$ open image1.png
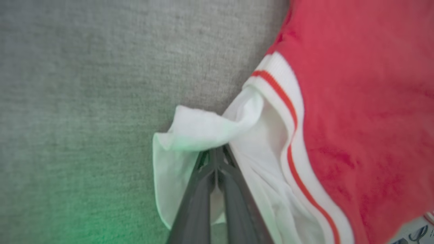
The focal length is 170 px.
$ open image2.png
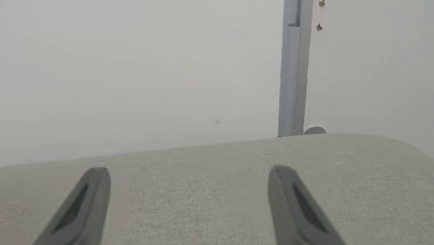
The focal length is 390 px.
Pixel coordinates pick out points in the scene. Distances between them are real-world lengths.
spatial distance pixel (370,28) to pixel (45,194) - 552 mm
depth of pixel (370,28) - 658 mm
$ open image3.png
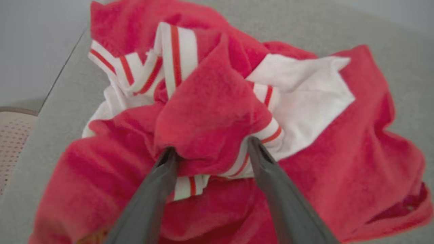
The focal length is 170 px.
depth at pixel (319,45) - 174 mm
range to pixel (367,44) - 175 mm
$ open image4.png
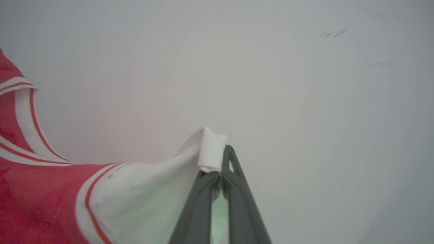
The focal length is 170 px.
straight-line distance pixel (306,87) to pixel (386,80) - 182 mm
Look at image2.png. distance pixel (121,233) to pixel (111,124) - 296 mm
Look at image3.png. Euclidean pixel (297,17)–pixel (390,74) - 116 mm
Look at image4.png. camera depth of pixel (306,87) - 368 mm
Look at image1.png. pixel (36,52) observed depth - 63 mm
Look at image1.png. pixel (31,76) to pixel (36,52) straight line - 10 mm
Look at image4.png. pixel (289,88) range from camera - 370 mm
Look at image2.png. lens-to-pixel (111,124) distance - 587 mm
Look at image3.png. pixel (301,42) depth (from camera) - 176 mm
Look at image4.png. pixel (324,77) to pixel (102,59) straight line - 503 mm
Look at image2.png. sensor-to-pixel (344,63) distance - 676 mm
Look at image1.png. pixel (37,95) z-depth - 65 mm
